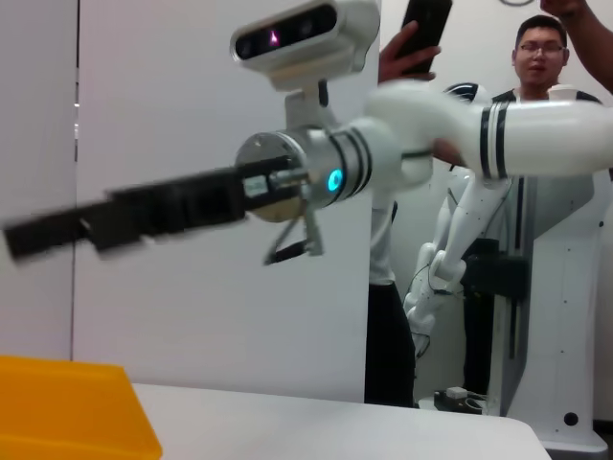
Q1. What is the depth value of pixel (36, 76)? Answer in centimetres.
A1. 71.5 cm

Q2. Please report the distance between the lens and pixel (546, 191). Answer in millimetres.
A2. 1852 mm

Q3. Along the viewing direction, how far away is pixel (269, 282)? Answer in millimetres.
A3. 776 mm

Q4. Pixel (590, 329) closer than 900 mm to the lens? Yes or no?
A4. no

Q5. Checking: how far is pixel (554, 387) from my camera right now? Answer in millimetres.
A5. 1903 mm

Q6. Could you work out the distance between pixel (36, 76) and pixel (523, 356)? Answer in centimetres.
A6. 169.7 cm

